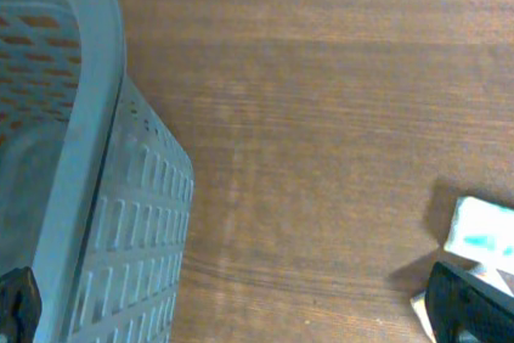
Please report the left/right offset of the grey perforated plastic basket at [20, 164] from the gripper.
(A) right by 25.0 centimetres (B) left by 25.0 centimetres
(B) left by 25.0 centimetres
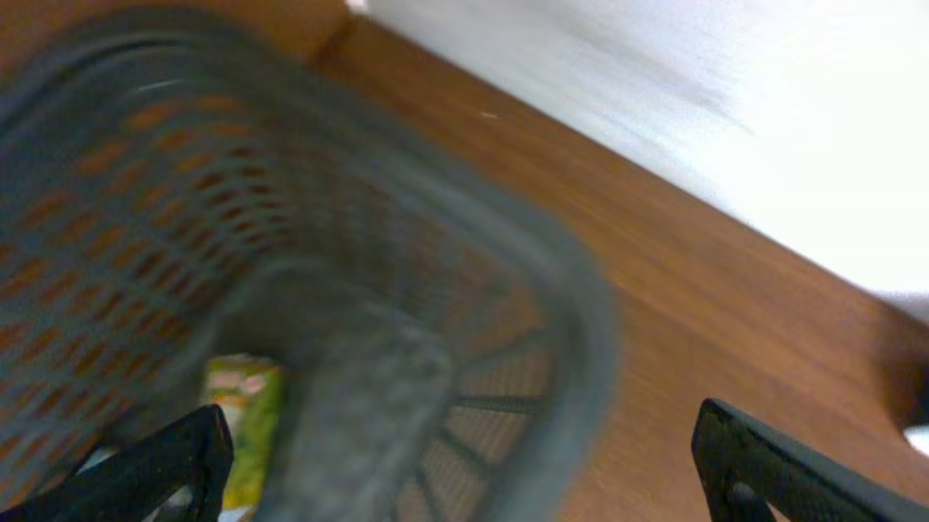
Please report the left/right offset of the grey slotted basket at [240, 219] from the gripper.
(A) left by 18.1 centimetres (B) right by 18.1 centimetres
(A) left by 18.1 centimetres
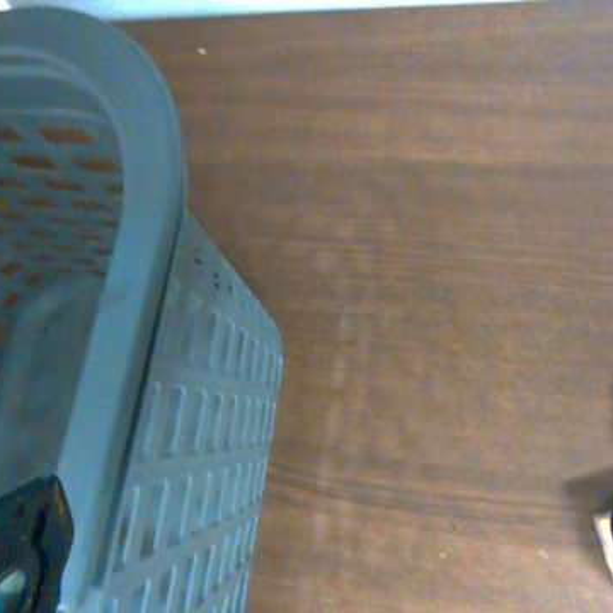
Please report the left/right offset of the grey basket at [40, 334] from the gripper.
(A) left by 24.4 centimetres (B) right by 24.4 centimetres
(A) left by 24.4 centimetres
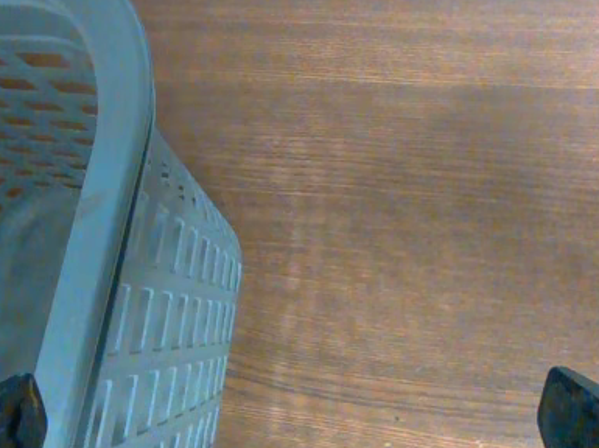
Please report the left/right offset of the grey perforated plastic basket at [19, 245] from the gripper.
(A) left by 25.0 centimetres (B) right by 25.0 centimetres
(A) left by 25.0 centimetres
